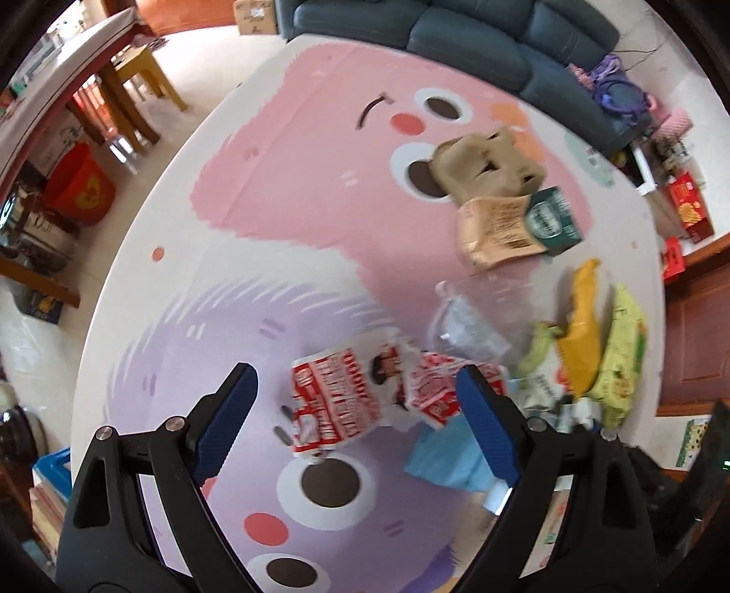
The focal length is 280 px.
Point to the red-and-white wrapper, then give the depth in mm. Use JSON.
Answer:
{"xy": [338, 402], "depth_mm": 136}

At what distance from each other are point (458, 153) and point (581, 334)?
17.7 cm

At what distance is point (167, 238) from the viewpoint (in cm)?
18.9

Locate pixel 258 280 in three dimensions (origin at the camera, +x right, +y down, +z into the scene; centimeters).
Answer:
(-6.9, -0.5, 18.8)

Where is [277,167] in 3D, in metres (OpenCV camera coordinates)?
(-0.068, -0.101, 0.214)

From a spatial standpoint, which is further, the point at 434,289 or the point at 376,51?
the point at 376,51

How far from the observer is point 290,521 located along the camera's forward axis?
0.145 m

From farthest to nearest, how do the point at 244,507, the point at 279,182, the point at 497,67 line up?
the point at 497,67 → the point at 279,182 → the point at 244,507

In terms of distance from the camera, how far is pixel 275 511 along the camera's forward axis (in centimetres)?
14.6

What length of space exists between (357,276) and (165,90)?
61.70 inches

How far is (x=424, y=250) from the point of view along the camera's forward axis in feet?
0.677

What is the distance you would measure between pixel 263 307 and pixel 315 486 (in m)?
0.130

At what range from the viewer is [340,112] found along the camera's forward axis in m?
0.239

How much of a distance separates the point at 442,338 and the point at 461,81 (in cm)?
33.4

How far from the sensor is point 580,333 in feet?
0.540

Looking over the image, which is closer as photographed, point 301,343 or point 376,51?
point 301,343

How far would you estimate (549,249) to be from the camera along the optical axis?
18.5cm

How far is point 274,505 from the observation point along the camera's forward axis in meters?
0.147
